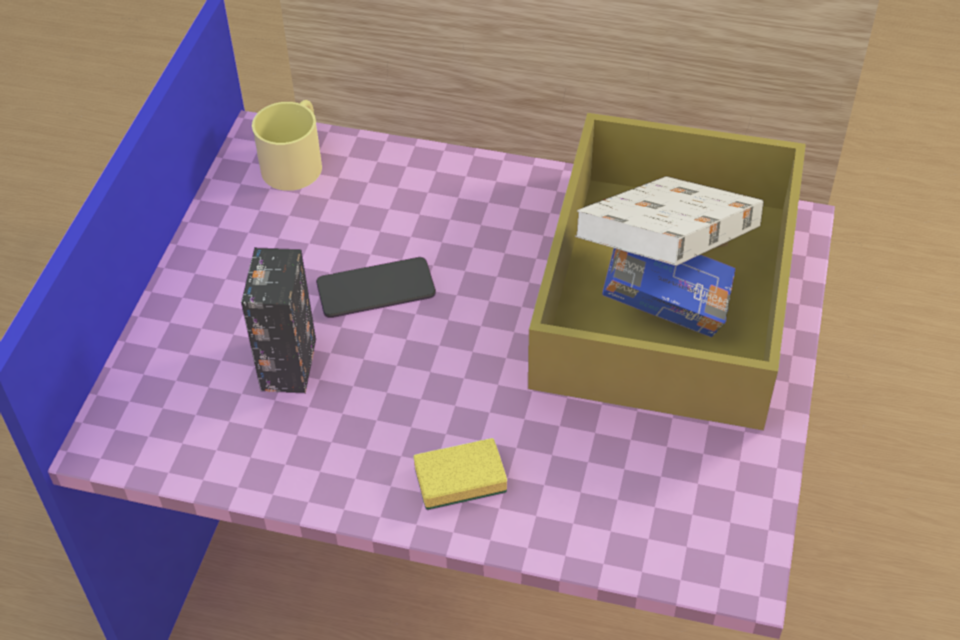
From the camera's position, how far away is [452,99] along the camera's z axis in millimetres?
2345

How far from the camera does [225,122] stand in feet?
6.832

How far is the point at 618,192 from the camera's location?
6.584 ft

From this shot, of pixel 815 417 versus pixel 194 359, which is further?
pixel 815 417

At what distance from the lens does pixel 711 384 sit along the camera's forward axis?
1693 mm

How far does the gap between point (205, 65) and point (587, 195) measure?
57.0cm

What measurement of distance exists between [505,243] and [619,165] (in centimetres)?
20.2

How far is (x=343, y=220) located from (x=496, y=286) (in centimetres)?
25.1

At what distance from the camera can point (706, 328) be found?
1.786 meters

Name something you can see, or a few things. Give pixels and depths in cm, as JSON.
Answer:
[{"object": "box", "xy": [672, 289], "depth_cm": 176.9}, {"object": "mug", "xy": [289, 157], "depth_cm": 197.4}]

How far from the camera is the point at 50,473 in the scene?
1.717m

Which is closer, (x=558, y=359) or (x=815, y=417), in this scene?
(x=558, y=359)

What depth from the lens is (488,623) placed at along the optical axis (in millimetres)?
2249

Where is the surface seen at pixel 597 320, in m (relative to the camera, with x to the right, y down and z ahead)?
(0.156, 0.001, 1.854)

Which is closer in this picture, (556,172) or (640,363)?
(640,363)

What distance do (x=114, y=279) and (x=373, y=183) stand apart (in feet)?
1.364

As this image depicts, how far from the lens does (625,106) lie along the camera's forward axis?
2264mm

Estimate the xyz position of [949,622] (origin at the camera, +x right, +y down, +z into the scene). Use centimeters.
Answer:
(75.1, 48.4, 223.8)
